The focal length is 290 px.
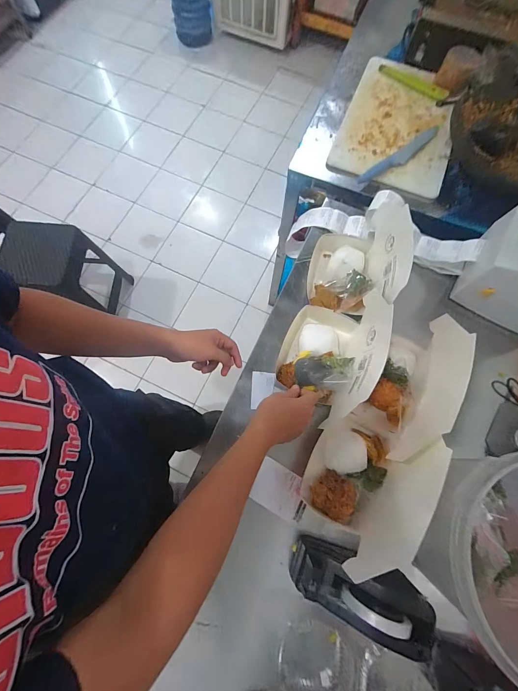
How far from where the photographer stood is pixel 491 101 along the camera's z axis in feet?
2.52

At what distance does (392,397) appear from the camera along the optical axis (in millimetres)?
549

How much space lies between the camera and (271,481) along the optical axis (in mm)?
535

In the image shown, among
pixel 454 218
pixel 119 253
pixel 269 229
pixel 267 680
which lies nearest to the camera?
pixel 267 680

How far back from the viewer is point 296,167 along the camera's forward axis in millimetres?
780

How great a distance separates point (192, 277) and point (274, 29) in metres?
1.92

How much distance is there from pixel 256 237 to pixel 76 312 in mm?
1527

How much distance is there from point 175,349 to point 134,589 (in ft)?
1.02

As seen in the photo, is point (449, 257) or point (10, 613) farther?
point (449, 257)

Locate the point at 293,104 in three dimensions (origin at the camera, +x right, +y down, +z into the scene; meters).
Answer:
(0.231, -1.671, 1.984)

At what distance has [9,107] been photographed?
1.80 metres

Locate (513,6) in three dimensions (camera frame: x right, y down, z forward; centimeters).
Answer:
(63.8, -85.6, 73.9)

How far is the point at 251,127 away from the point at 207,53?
0.64 meters

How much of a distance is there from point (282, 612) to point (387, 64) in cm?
137.5

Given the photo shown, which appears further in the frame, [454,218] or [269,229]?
[269,229]

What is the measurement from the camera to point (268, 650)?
467 millimetres

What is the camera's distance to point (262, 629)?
1.556 ft

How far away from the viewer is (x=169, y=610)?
0.864 feet

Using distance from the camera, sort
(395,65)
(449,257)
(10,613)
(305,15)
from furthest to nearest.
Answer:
(305,15), (395,65), (449,257), (10,613)

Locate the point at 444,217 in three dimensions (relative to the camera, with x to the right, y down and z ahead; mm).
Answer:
(464, -324, 733)

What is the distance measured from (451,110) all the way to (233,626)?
4.269 ft

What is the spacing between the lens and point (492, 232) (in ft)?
2.01
